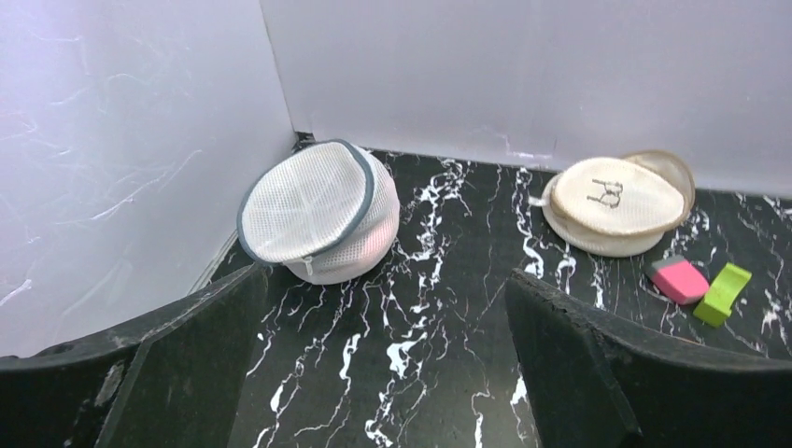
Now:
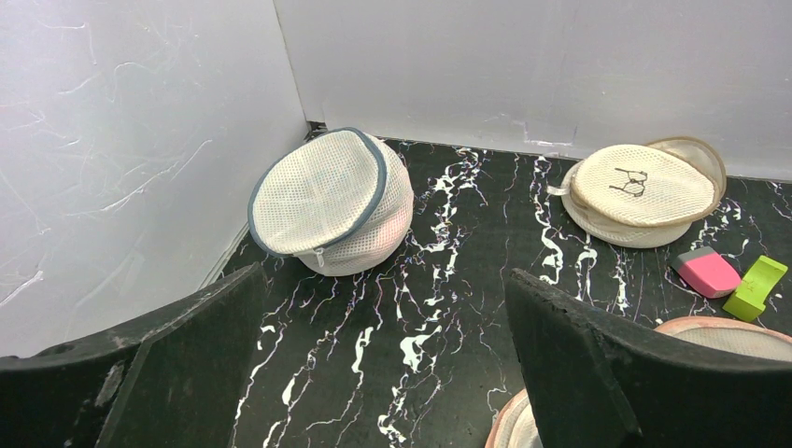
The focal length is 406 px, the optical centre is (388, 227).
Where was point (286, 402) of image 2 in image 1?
[274, 409]
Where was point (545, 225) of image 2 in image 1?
[527, 234]
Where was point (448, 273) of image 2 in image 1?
[433, 281]
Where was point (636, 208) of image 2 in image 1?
[612, 218]
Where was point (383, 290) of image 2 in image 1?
[370, 298]
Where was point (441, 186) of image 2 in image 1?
[426, 196]
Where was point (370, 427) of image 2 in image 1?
[357, 432]
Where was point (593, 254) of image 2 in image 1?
[572, 262]
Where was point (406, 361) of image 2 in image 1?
[393, 367]
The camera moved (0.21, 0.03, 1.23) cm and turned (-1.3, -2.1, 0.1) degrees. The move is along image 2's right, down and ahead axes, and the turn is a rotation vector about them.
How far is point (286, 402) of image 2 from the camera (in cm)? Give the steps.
Same point in image 1: (274, 409)
Lens distortion: small
With the camera's turn undone = (274, 409) rotated by (1.3, 2.1, -0.1) degrees = (291, 397)
Disparity in x = 291 - 286 = 5 px, too small to triangulate
Depth ≈ 39.1 cm
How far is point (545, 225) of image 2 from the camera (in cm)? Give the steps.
Same point in image 1: (527, 234)
Lens distortion: small
With the camera's turn undone = (527, 234) rotated by (1.3, 2.1, -0.1) degrees = (544, 225)
Disparity in x = 544 - 545 = -1 px, too small to triangulate
Depth ≈ 51.5 cm
